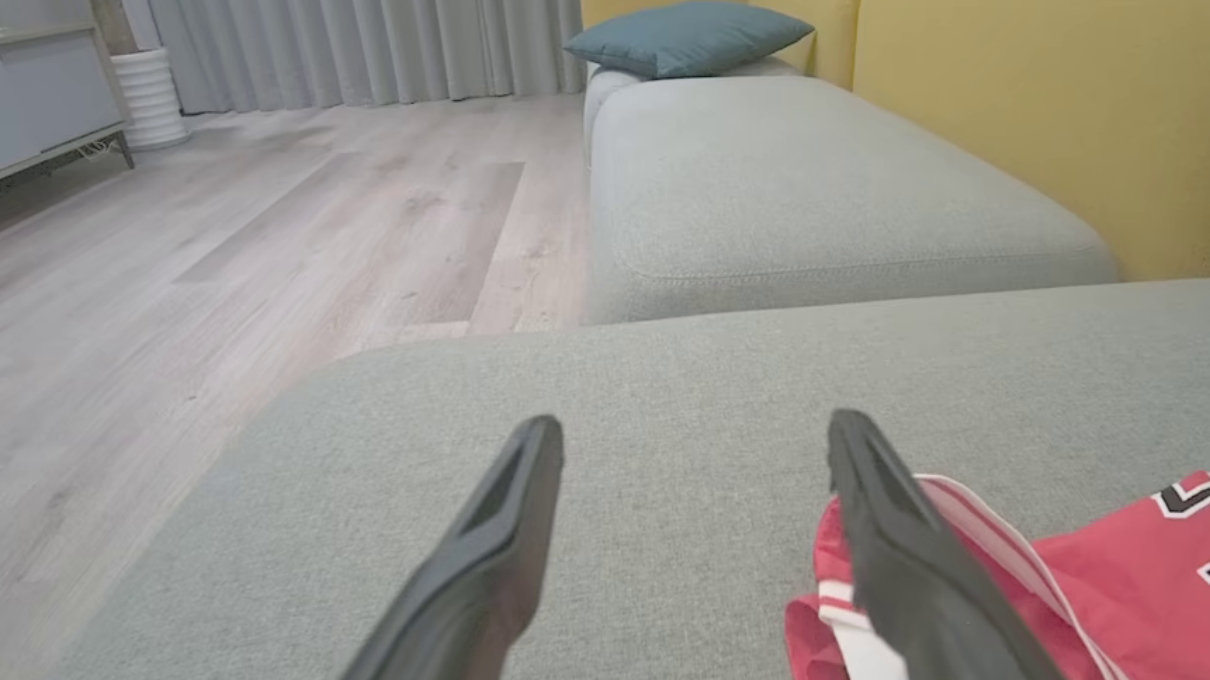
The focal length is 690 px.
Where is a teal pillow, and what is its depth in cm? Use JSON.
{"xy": [700, 37], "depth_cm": 163.0}
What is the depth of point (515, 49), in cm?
344.5
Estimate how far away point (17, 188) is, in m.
2.288
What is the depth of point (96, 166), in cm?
251.4
